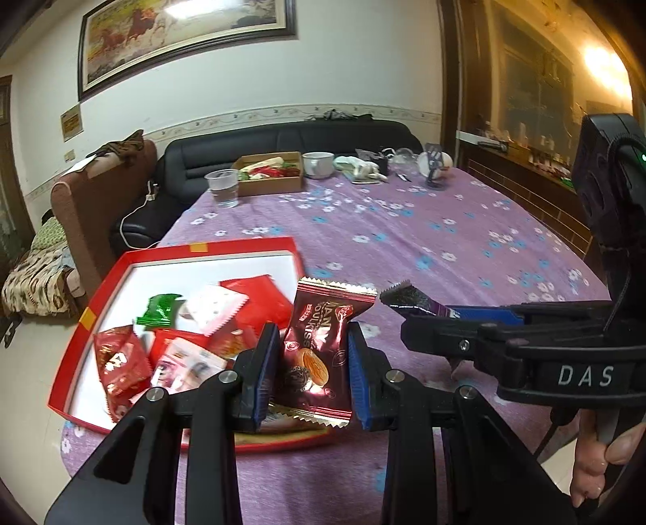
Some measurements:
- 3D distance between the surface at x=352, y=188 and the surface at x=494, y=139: 1408 millimetres.
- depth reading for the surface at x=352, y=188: 567 millimetres.
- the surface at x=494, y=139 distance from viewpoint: 1146 millimetres.
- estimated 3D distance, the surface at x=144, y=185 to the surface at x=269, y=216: 1427 millimetres.
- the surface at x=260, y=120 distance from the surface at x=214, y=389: 1899 millimetres.
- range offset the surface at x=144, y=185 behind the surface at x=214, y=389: 1273 millimetres.
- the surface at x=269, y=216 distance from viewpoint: 465 millimetres.
